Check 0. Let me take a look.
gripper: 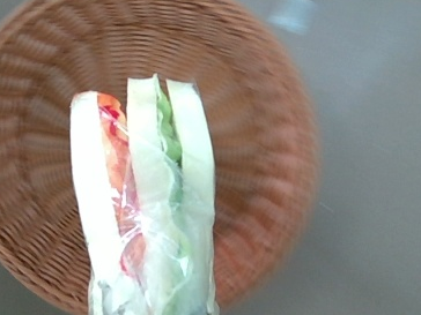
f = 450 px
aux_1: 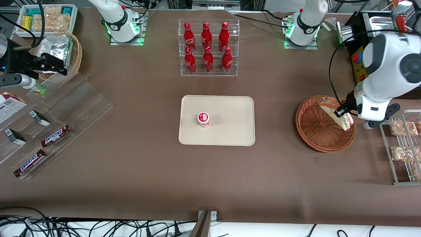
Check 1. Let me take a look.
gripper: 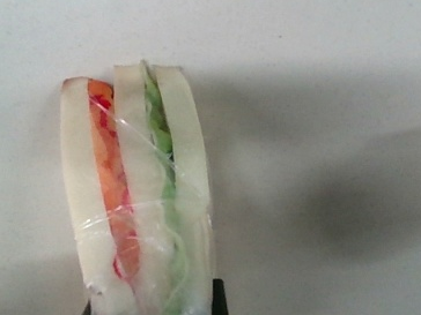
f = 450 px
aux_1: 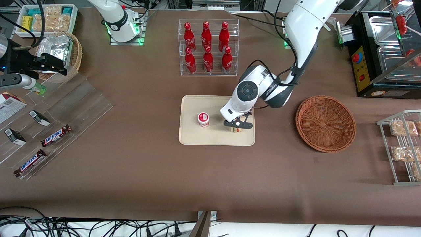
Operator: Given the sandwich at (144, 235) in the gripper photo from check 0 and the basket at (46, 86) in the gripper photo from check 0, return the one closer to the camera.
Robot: The sandwich
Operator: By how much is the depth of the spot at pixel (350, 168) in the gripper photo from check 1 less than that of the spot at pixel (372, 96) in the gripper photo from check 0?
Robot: 0.200 m
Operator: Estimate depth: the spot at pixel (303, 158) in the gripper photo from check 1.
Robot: 0.197 m
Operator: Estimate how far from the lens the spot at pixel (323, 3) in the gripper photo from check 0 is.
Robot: 0.386 m
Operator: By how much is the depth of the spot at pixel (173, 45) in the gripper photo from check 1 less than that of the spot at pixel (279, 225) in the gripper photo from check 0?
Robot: 0.190 m
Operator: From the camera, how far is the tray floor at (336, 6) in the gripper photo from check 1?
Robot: 0.180 m
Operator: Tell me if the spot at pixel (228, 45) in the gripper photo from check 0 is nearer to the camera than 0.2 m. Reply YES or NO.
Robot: NO
